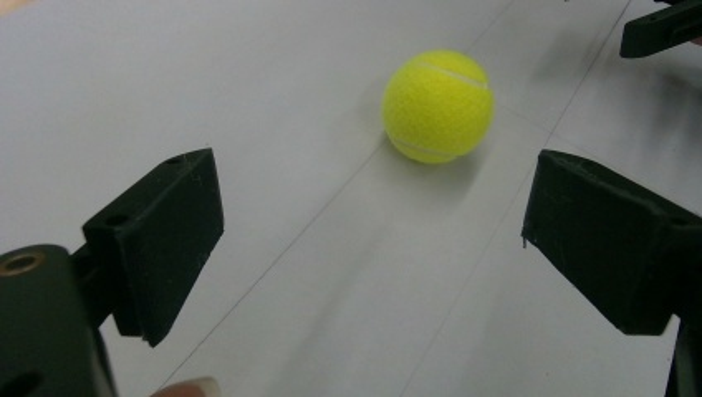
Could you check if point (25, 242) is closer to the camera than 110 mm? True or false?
false

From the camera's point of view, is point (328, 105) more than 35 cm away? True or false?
false

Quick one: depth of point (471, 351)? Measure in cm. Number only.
18.3

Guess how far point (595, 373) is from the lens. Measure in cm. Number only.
18.4

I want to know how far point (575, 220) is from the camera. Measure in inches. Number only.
3.1

